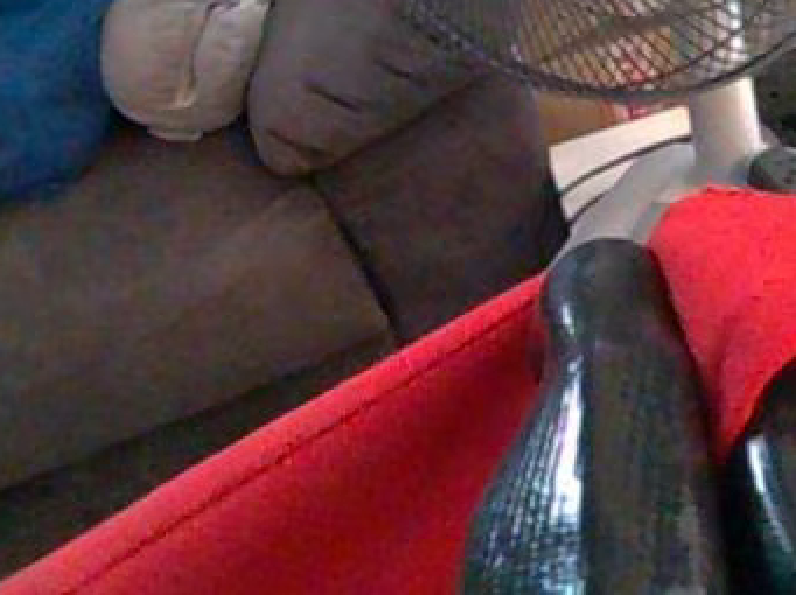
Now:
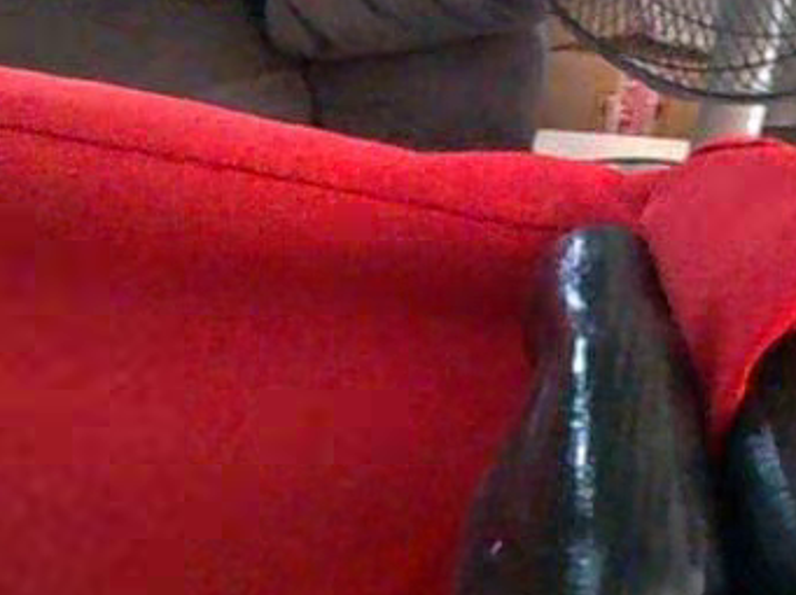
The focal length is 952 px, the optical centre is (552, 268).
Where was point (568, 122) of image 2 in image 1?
[580, 126]
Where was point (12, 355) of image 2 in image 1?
out of view
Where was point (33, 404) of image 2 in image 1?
out of view
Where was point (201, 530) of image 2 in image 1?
out of view
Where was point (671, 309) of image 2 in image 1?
on the gripper
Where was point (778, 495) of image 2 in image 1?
on the gripper
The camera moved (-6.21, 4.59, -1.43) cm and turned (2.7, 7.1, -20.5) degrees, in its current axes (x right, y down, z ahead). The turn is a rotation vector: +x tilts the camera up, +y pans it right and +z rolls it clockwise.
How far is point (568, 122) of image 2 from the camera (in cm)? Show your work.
Match in image 1: (580, 126)
Lens distortion: small
Corrected for the turn = (580, 126) rotated by (-2.7, -7.1, 20.5) degrees = (504, 168)
Disparity in x = 504 - 568 = -64 px
Pixels from centre = 504 - 552 = -48 px
Depth = (focal length × move right - pixels from centre × move ahead) / disparity = (952 × (-6.21) - (-48) × (-1.43)) / (-64) = (-5911.92 - 68.64) / (-64) = -5980.56 / (-64) = 93.4 cm
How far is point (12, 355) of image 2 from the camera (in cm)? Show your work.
Match in image 1: out of view, so can't triangulate
Estimated depth ≈ 10.3 cm
